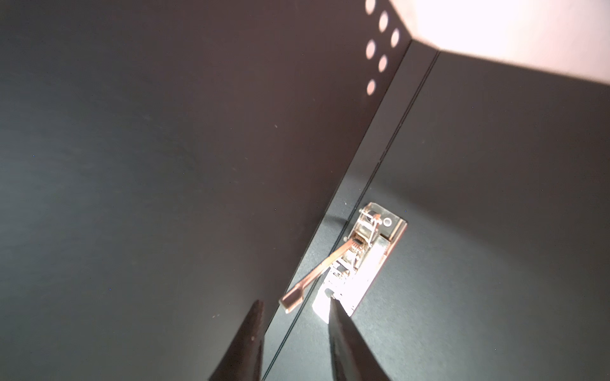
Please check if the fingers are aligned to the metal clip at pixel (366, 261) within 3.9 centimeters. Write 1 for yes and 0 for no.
0
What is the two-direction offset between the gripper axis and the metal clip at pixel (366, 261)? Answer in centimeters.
right 5.5 centimeters, then down 2.9 centimeters
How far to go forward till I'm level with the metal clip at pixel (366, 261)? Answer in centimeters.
5.8 centimeters
